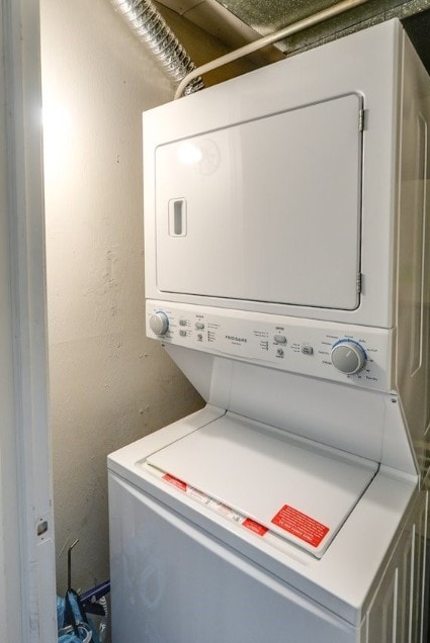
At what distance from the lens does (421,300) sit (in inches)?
48.8

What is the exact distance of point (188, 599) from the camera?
1.15 m

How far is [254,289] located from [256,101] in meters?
0.55

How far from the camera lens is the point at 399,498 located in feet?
3.74

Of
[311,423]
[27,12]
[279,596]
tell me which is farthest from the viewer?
[311,423]

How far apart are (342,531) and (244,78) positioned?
4.33ft

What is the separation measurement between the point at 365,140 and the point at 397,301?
1.33 feet

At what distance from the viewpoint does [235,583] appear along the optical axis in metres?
1.03

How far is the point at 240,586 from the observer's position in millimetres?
1018

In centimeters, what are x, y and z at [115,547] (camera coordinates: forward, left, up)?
(140, 36, -81)

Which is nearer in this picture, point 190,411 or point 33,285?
point 33,285

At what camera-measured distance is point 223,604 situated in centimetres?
106

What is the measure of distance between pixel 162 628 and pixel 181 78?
6.82ft

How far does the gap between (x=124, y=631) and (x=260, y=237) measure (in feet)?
4.76

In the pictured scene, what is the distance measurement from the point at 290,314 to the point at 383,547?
2.06 feet

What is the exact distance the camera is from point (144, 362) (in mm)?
1869

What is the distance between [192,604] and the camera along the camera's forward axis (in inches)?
44.9

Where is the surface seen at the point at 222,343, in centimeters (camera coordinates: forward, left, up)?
(130, -2, -7)

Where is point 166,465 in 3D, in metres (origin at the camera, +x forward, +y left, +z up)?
(1.32, 0.16, -0.48)

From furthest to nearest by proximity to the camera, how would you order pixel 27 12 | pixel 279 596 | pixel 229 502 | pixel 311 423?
pixel 311 423 → pixel 229 502 → pixel 279 596 → pixel 27 12

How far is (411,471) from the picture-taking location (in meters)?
1.23

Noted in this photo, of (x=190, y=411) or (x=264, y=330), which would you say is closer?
(x=264, y=330)

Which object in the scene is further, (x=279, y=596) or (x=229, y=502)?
(x=229, y=502)
